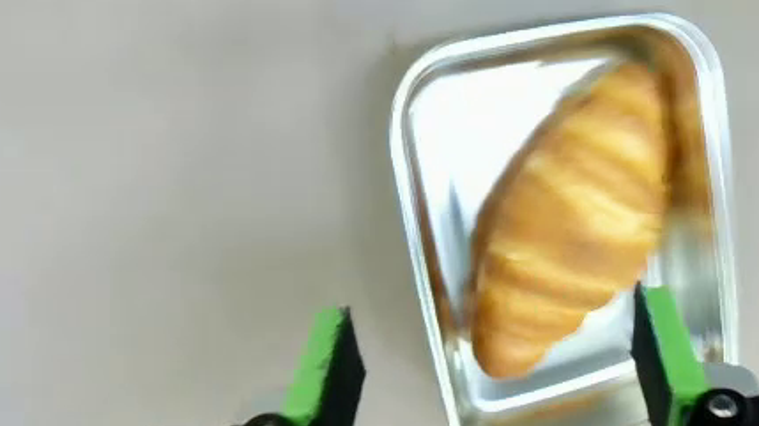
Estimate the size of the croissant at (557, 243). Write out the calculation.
Actual size ≈ 13.5 cm
Edges: (474, 351), (666, 103)
Apparent size = sqrt((666 - 474)^2 + (351 - 103)^2) = 314 px
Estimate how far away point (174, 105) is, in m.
0.255
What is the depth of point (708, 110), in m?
0.252
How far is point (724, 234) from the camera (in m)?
0.256
